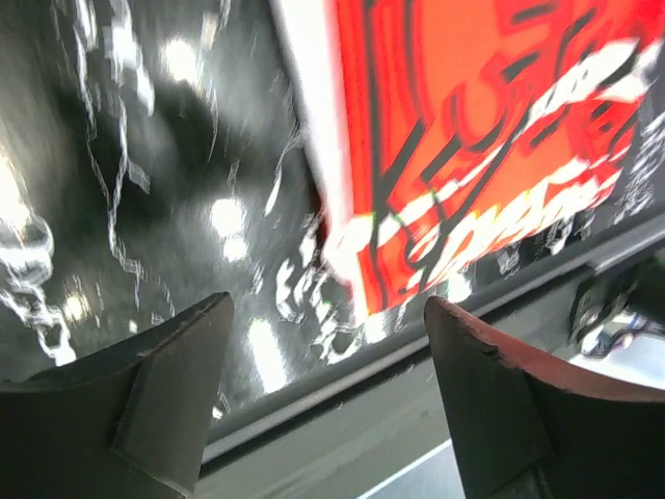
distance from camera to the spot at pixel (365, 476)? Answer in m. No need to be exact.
Looks like 0.34 meters.

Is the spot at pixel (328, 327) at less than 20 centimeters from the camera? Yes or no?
no

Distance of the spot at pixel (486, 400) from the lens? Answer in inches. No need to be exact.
4 inches or so.

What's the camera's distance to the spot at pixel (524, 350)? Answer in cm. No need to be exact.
Roughly 9 centimeters from the viewpoint.

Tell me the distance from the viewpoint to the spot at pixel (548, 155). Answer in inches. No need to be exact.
Approximately 9 inches.

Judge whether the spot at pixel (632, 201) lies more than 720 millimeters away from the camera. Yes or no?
no

